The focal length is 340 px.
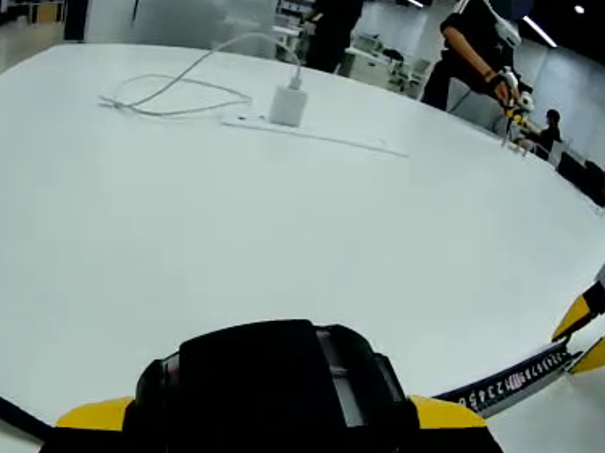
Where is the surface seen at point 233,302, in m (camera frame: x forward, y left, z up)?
(0.194, 0.041, -0.045)

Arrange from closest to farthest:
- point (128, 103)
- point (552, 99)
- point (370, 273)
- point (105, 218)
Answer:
point (105, 218), point (370, 273), point (128, 103), point (552, 99)

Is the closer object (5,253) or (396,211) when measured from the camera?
(5,253)

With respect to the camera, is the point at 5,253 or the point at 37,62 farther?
the point at 37,62

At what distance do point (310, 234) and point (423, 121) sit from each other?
738 mm

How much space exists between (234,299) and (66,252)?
11.5 cm

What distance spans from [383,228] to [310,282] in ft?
0.391

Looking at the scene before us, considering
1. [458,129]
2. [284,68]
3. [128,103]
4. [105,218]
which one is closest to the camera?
[105,218]

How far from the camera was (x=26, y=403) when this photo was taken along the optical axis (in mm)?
100

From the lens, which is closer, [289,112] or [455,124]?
[289,112]

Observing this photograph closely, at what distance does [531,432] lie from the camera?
16.5cm

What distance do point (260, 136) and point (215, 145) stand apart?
0.247ft

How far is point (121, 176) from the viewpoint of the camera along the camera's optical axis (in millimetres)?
263

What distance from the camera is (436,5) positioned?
5163 mm

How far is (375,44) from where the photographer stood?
510.0cm

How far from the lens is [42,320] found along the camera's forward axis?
0.138m

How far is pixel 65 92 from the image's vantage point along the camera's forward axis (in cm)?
39.4

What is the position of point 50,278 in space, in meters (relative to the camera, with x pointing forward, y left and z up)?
(0.161, 0.149, -0.029)

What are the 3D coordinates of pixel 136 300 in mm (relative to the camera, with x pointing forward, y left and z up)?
(172, 93, -41)

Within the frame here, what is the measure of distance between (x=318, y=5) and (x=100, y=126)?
2559 millimetres

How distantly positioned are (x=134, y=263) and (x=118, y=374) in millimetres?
78

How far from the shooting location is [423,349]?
20.7 cm

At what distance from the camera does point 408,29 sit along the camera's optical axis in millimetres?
5593
